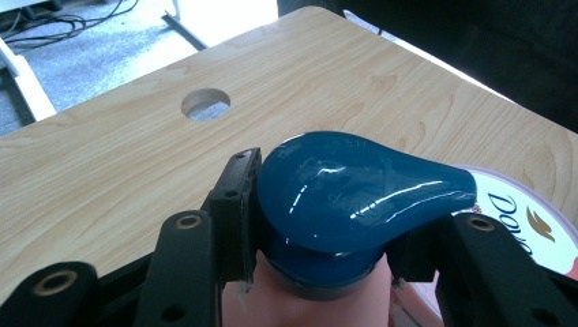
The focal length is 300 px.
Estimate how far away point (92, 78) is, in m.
1.29
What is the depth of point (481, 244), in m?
0.06
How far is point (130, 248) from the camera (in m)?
0.21
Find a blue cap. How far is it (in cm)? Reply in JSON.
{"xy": [348, 198], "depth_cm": 7.5}
